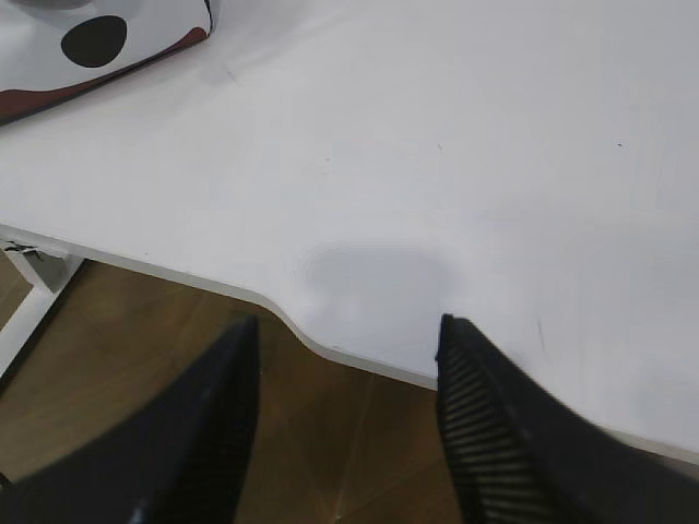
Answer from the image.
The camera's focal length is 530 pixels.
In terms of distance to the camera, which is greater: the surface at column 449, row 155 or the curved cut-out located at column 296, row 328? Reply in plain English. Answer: Comparing how far the surface at column 449, row 155 and the curved cut-out located at column 296, row 328 are from the camera, the farther is the surface at column 449, row 155.
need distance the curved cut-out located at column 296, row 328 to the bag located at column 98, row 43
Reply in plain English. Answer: The distance separating the curved cut-out located at column 296, row 328 and the bag located at column 98, row 43 is roughly 28.4 cm.
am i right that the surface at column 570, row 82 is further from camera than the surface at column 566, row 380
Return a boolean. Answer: True
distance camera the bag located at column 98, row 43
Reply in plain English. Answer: The z-distance from the camera to the bag located at column 98, row 43 is 43.0 cm.
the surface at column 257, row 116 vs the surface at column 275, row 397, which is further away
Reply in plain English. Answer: Between the surface at column 257, row 116 and the surface at column 275, row 397, the one lying at greater depth is the surface at column 275, row 397.
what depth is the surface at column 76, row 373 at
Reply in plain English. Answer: The depth of the surface at column 76, row 373 is 117.2 cm.
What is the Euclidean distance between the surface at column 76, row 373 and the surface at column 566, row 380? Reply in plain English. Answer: A string stretched from the surface at column 76, row 373 to the surface at column 566, row 380 would measure 113.2 cm.
